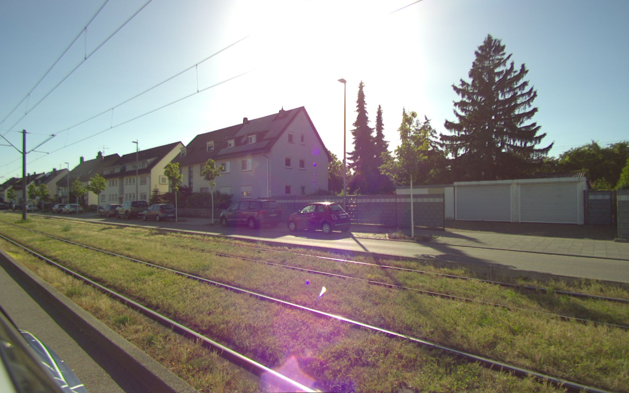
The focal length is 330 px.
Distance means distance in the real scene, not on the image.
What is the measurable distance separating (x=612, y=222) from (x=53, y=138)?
37609mm

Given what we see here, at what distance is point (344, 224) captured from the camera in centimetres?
1567

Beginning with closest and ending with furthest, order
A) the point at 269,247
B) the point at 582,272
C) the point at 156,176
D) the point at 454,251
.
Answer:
the point at 582,272, the point at 454,251, the point at 269,247, the point at 156,176

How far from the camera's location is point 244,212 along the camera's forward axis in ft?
64.0

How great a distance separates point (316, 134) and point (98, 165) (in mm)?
63658

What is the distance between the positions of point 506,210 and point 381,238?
28.0 feet

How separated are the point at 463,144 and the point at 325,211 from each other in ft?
88.7

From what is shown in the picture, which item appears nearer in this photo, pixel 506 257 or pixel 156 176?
pixel 506 257

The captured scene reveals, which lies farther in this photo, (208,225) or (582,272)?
(208,225)

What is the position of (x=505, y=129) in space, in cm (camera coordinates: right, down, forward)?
(1963, -639, 3273)

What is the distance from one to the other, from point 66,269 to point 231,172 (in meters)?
29.9

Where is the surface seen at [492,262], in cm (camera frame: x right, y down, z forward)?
(469, 166, 838)

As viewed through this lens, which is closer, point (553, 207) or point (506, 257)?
point (506, 257)

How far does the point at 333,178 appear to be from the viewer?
46519 mm

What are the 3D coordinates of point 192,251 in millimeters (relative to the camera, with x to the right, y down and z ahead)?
(-3844, 1795, 10749)

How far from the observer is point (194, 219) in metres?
31.0

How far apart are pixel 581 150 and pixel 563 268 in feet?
156

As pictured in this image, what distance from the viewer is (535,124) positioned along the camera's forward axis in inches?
1332

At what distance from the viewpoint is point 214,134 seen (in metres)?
47.6

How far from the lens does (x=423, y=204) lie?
16671 millimetres

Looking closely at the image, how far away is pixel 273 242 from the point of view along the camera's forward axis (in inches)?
502

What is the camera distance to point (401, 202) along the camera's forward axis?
17.4m

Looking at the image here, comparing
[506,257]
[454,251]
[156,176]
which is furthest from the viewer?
[156,176]
